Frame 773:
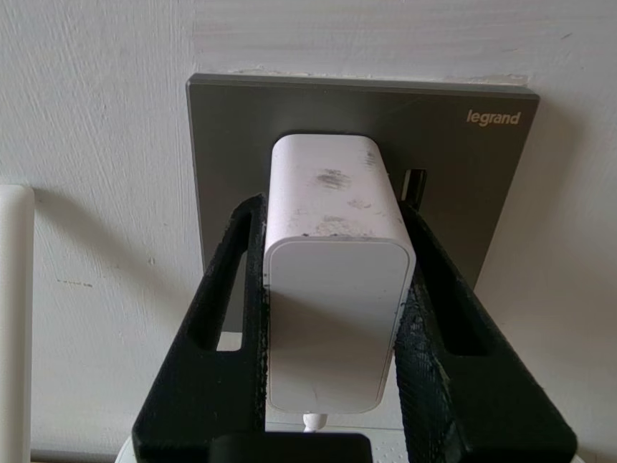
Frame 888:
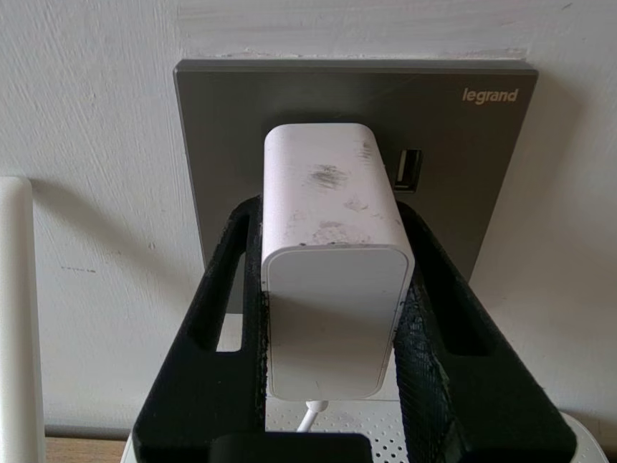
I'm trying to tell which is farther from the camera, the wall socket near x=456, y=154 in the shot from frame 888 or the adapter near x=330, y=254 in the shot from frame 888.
the wall socket

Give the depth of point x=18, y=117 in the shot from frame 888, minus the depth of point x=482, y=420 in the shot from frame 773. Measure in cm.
6.3 centimeters

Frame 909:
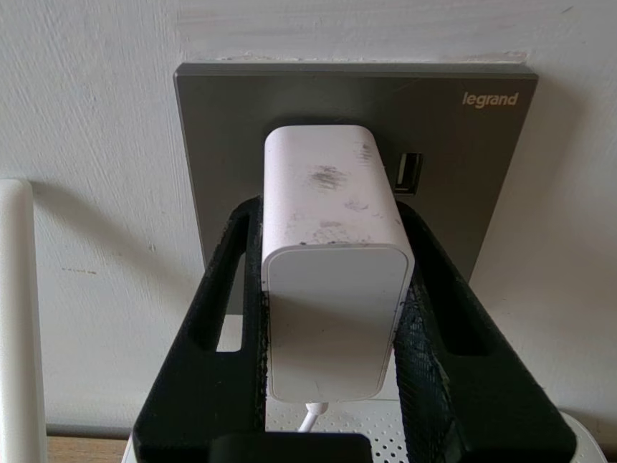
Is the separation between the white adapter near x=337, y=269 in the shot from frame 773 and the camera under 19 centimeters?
yes

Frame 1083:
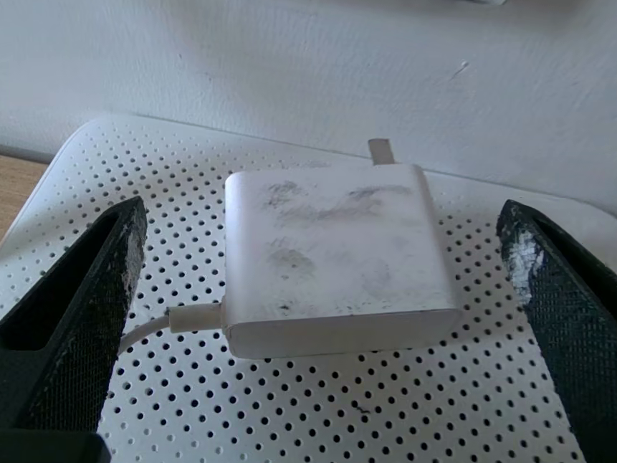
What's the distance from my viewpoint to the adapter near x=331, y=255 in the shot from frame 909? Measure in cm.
approximately 9.0 centimeters

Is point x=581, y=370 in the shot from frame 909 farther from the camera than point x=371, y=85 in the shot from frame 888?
yes

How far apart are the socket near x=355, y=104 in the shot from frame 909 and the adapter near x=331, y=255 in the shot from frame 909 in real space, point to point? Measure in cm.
approximately 4.7 centimeters

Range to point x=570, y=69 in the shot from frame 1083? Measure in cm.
approximately 12.8 centimeters

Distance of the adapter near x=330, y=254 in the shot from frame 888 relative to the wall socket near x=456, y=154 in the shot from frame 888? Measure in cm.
approximately 5.7 centimeters

